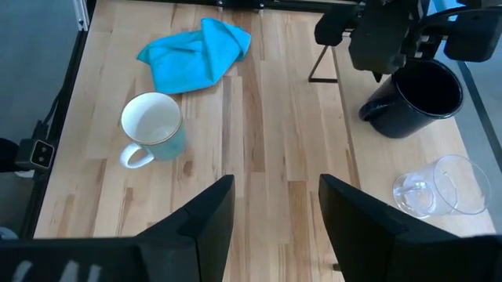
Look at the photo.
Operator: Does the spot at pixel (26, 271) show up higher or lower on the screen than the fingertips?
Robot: Lower.
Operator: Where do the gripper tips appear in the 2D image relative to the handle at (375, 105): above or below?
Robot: Below.
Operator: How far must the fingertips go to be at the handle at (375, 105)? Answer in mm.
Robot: 316 millimetres.
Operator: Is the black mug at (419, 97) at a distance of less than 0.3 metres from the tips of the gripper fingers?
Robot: No.
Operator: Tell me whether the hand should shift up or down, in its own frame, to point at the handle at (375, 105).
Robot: Down.
